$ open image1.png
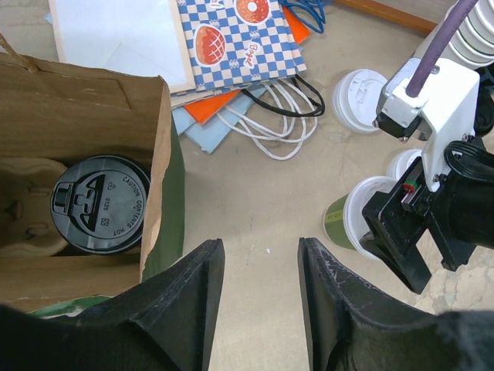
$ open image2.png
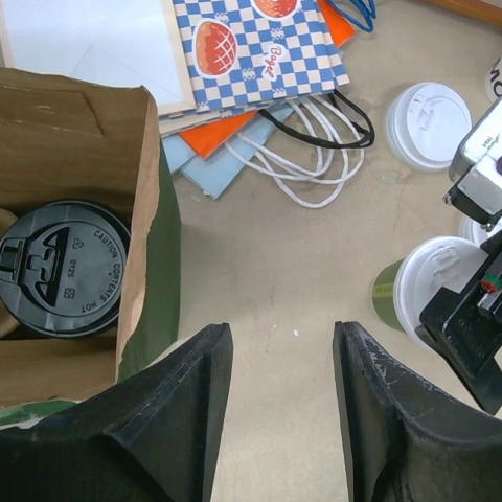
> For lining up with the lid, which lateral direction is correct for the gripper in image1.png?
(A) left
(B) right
A
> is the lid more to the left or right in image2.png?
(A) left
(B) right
A
